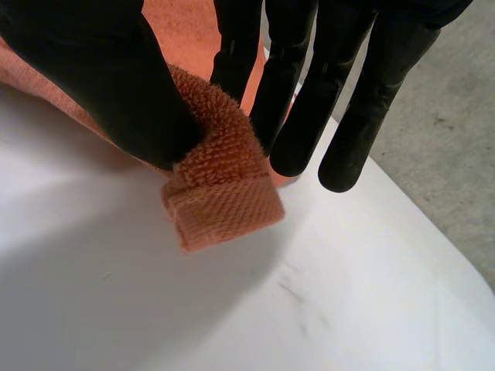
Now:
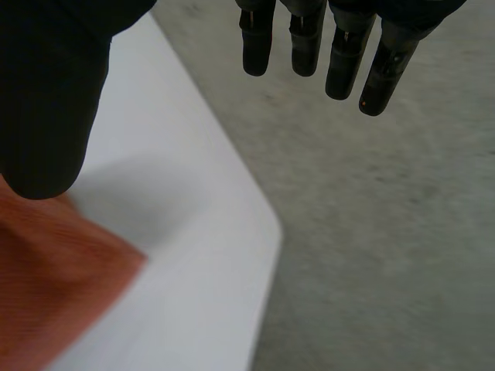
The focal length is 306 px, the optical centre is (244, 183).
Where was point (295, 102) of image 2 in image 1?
[484, 117]
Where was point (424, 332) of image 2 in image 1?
out of view
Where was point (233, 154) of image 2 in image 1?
[403, 198]
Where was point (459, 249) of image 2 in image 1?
out of view
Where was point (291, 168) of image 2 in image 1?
[492, 203]
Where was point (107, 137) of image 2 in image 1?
[296, 201]
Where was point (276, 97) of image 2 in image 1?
[452, 117]
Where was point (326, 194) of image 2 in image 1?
out of view
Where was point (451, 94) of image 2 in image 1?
out of view
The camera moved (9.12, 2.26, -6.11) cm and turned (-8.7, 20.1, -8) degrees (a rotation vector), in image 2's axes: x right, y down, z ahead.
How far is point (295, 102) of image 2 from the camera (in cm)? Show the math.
Match in image 1: (484, 117)
Lens distortion: small
Without the rotation = (484, 117) rotated by (8.7, -20.1, 8) degrees = (357, 106)
Shift in x = 357 - 295 = 62 px
Pixels from centre = 357 - 244 = 113 px
Depth = (focal length * move right - pixels from centre * move ahead) / shift = (306 * 9.12 - 113 * (-6.11)) / 62 = (2790.72 - (-690.43)) / 62 = 3481.15 / 62 = 56.1 cm
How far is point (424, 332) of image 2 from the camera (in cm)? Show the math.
Match in image 1: out of view, so can't triangulate
Depth ~ 63.8 cm
